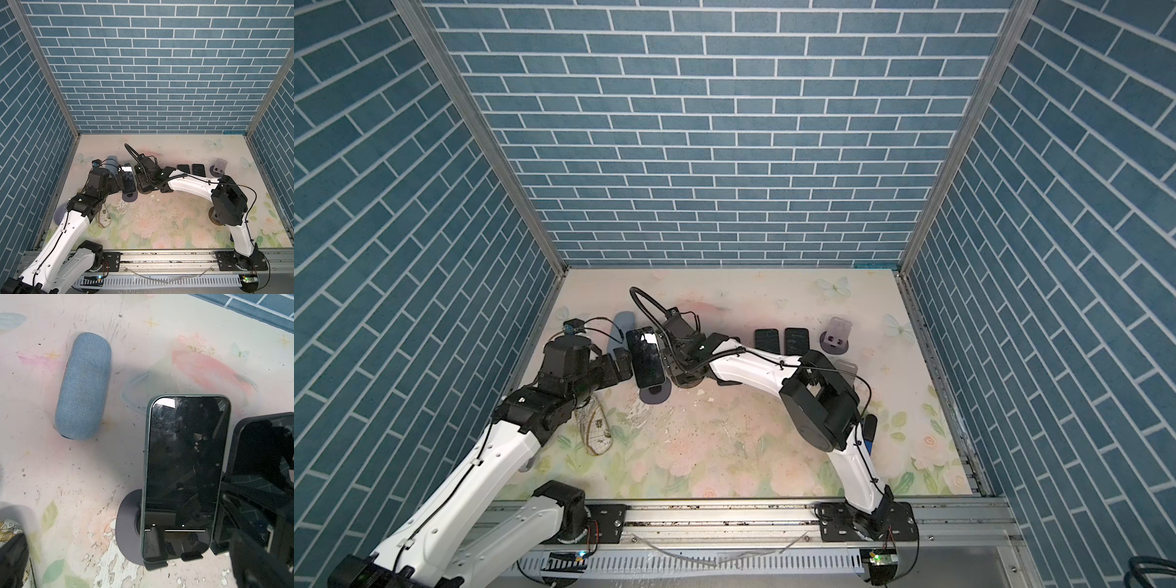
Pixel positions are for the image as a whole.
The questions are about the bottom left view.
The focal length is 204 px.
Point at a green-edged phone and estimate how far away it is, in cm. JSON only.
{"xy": [185, 469], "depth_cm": 17.2}
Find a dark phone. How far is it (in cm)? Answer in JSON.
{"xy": [267, 444], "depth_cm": 19.3}
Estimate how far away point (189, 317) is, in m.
0.430
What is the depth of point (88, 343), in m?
0.306
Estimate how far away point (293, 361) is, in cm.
45.7
